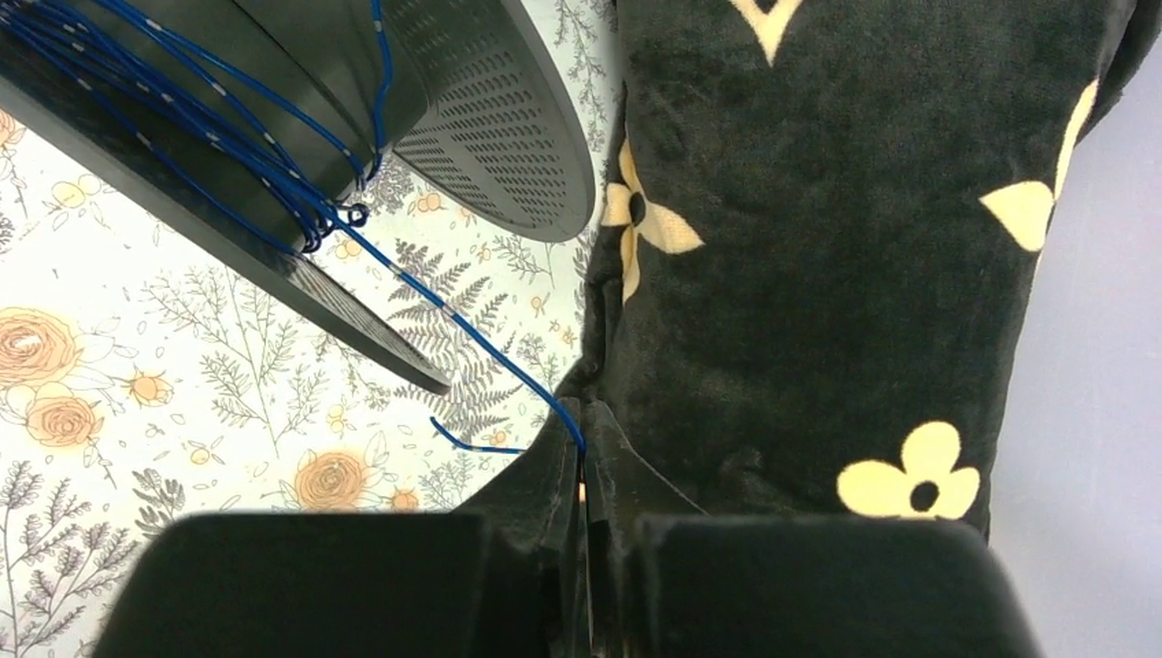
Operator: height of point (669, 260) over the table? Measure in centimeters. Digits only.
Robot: 9.1
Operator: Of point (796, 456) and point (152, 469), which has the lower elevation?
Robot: point (152, 469)
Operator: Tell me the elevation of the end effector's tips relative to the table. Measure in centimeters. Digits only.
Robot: 27.0
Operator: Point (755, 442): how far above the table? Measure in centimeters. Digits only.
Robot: 15.6
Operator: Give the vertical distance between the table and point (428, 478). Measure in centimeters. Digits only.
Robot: 0.0
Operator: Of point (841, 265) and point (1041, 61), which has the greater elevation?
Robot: point (1041, 61)
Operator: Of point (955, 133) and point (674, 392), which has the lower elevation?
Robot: point (674, 392)
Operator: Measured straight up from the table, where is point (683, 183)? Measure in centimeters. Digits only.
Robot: 10.0
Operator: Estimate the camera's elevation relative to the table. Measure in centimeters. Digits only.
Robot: 38.6
